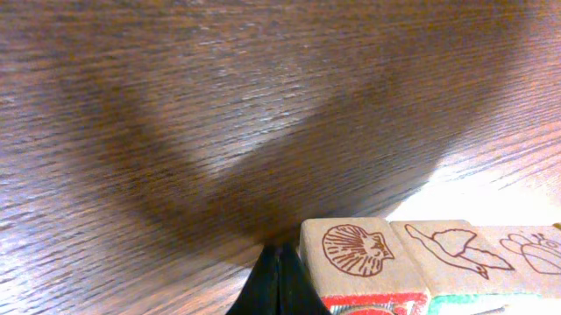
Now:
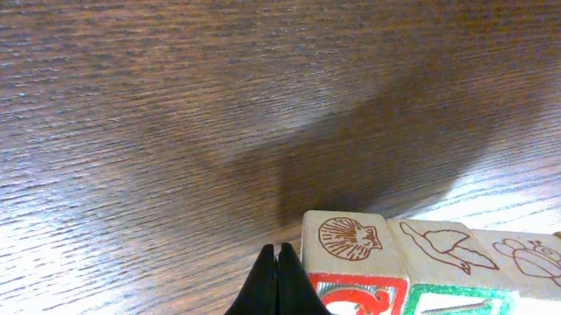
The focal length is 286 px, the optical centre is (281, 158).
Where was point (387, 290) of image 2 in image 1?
moved
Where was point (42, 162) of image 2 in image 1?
out of view
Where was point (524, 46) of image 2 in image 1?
[468, 18]
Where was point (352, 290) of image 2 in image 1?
moved
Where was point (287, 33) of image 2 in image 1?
out of view
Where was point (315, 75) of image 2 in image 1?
[211, 46]
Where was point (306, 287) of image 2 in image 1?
on the gripper
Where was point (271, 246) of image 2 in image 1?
on the gripper
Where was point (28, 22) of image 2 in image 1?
out of view
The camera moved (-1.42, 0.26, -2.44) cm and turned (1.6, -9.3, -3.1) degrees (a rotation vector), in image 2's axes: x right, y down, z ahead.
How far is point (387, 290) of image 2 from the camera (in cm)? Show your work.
In image 1: it moved, so can't triangulate
Estimated depth ≈ 7.9 cm
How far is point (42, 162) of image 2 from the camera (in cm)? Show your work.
In image 1: out of view, so can't triangulate
Estimated depth ≈ 7.5 cm
